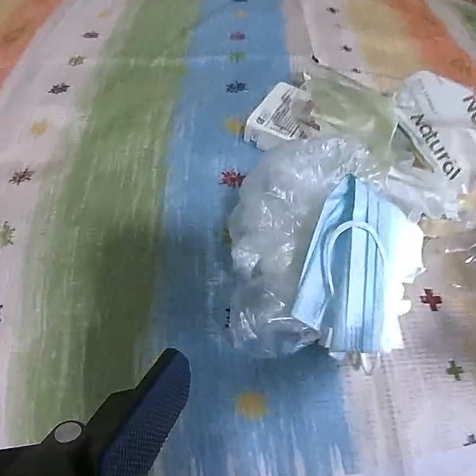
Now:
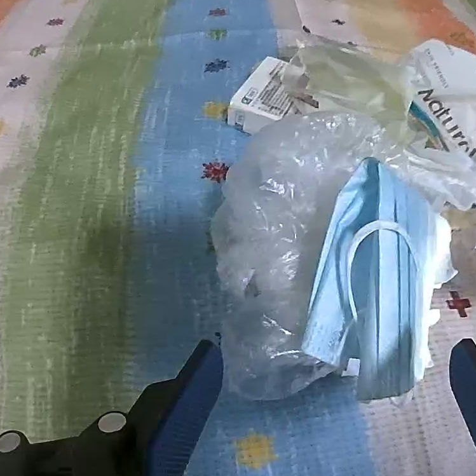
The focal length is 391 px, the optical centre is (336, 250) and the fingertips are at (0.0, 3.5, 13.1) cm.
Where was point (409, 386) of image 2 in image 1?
[377, 361]
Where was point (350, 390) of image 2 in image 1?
[331, 359]
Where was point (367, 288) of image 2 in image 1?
[341, 274]
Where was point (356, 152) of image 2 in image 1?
[344, 169]
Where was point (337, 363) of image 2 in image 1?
[319, 329]
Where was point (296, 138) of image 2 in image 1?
[297, 157]
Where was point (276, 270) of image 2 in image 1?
[276, 257]
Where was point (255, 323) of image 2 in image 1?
[257, 296]
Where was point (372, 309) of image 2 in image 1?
[344, 291]
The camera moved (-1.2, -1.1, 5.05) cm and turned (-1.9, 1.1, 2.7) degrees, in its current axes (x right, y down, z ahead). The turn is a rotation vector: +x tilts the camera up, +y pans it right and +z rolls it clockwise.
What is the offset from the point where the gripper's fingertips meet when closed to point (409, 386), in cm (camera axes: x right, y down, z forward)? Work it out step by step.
Same point in image 1: (377, 361)
Lens distortion: too large to triangulate
Depth by eye ≈ 13.9 cm
Right of the camera ≈ 2.7 cm
Down from the camera ≈ 5.1 cm
Offset = (right, down, depth) − fingertips = (2.7, 5.1, 13.9) − (0.0, 3.5, 13.1) = (2.7, 1.6, 0.8) cm
Between the fingers? maybe
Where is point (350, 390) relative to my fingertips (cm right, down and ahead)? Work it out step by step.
Same point in image 1: (331, 359)
Lens distortion: small
Corrected for the turn = (331, 359) rotated by (1.9, -1.1, -2.7) degrees = (328, 345)
Parallax in y = 345 − 390 = -45 px
Pixels from centre = 345 − 250 = 95 px
Depth = (focal length × move down − pixels from centre × move ahead) ÷ parallax = (391 × (-1.1) − 95 × 5.05) ÷ (-45) = (-430.1 − 479.75) ÷ (-45) = -909.85 ÷ (-45) = 20.2 cm
Right of the camera ≈ 0.7 cm
Down from the camera ≈ 7.6 cm
Offset = (right, down, depth) − fingertips = (0.7, 7.6, 20.2) − (0.0, 3.5, 13.1) = (0.7, 4.1, 7.1) cm
Between the fingers? no
